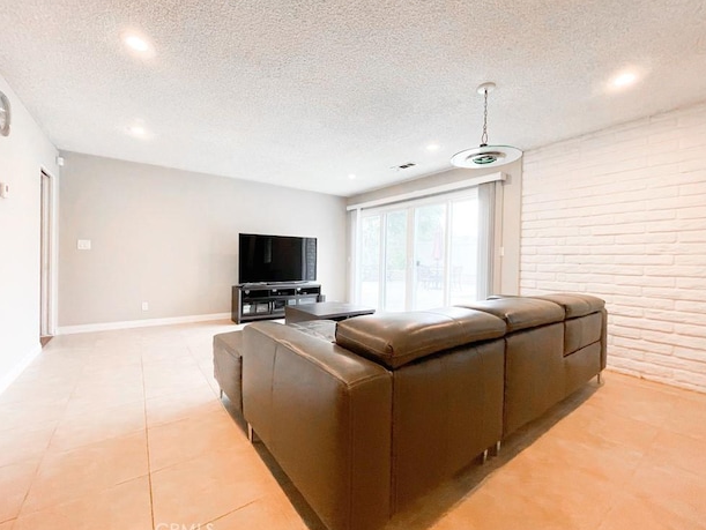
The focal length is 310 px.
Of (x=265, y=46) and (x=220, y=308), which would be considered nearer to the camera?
(x=265, y=46)

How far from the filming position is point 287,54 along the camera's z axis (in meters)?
2.02

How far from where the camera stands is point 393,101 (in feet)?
8.61

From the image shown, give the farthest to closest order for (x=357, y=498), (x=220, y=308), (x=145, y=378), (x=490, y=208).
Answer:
(x=220, y=308) > (x=490, y=208) > (x=145, y=378) > (x=357, y=498)

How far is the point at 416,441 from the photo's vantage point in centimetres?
115

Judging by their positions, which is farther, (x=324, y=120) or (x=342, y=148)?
(x=342, y=148)

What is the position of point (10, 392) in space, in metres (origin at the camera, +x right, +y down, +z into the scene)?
(-2.53, 0.94, 2.23)

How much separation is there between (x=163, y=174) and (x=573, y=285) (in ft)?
18.2

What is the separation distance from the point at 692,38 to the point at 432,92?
151 centimetres

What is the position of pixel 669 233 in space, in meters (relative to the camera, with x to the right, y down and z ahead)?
(2.76, -0.27, 2.76)

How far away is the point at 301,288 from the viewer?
5.41 metres

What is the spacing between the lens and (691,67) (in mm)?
2157

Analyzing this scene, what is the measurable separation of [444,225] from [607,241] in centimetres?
203

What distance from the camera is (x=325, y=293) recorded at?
6348mm

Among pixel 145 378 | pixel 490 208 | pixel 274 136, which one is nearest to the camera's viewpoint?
pixel 145 378

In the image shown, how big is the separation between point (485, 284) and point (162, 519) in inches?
150

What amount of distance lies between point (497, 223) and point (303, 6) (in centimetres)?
327

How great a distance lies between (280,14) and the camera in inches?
66.5

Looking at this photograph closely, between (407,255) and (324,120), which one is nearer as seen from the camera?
(324,120)

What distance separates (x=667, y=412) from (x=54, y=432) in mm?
3964

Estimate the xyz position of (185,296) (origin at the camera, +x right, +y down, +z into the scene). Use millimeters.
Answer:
(-2632, 486, 4795)

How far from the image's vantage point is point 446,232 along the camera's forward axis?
4712 millimetres

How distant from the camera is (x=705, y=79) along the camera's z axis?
230 centimetres
